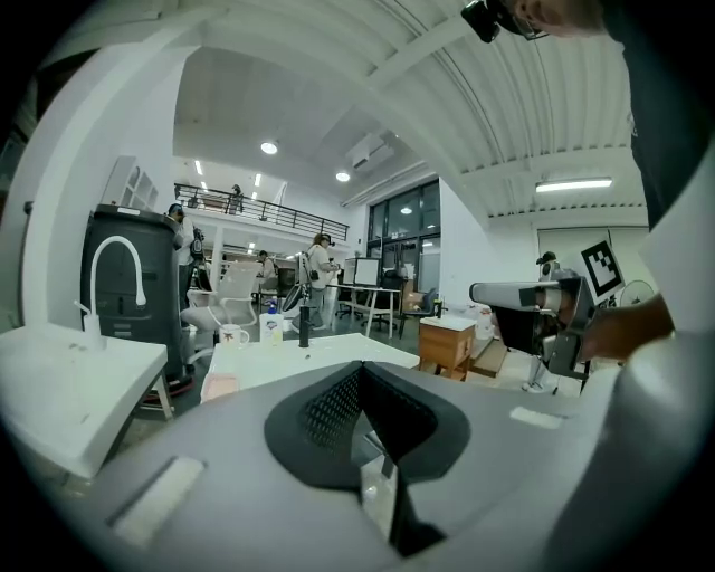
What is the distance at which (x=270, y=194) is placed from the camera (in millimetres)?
5415

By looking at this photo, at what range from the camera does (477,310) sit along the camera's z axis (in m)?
3.154

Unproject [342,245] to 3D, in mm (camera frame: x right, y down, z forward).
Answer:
(-788, -1668, 7133)

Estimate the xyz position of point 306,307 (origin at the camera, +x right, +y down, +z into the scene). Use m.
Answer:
(-0.227, 0.101, 0.685)

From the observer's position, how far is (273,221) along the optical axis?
18.174ft

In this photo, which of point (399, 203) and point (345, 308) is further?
point (399, 203)

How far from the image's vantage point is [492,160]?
1639mm

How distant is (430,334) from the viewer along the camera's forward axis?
1.468 m

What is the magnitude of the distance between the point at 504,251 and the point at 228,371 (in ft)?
15.181

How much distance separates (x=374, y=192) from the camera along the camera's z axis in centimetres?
596.1

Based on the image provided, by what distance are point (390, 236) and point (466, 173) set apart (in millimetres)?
4158

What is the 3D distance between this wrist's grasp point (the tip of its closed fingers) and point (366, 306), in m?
2.535

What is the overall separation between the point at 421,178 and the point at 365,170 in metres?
2.123

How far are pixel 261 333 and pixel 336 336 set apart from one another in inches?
15.01

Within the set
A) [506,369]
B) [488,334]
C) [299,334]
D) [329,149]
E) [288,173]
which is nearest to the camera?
[299,334]

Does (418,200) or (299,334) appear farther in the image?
(418,200)

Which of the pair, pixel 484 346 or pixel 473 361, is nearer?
pixel 473 361

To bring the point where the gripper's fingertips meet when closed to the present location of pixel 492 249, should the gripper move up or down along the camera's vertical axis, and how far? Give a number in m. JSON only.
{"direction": "up", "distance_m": 0.848}

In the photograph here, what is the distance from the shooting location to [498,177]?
6.028 feet

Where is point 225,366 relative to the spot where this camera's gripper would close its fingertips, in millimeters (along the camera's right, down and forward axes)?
(-414, 197, 284)

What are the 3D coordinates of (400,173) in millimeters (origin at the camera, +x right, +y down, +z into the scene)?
(1260, -3497, 4720)

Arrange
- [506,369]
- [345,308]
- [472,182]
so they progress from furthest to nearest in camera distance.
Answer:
[345,308] → [472,182] → [506,369]

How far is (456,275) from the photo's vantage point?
13.017 ft

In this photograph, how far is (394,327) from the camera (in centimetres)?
304.3

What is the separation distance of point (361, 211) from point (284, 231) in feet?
10.667

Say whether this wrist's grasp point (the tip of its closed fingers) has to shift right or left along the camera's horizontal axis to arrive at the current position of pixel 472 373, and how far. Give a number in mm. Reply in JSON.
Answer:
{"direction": "right", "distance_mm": 1468}

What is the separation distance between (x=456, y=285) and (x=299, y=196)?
20.584ft
